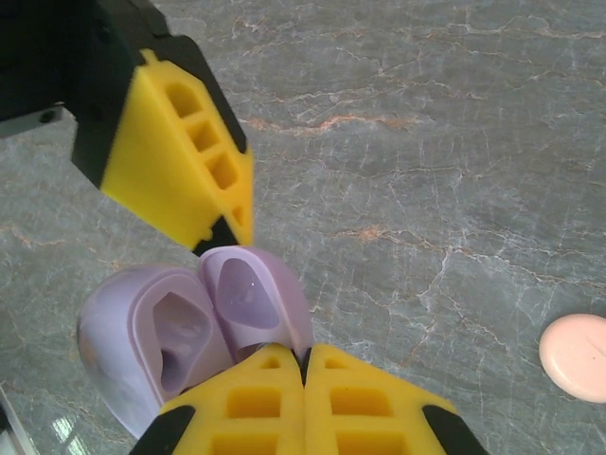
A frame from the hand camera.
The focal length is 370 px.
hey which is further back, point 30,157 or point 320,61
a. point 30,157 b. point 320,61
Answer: a
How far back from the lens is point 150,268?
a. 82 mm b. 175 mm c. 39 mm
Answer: a
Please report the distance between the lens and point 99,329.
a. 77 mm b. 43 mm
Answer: a
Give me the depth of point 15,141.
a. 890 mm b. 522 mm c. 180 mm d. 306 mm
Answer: b
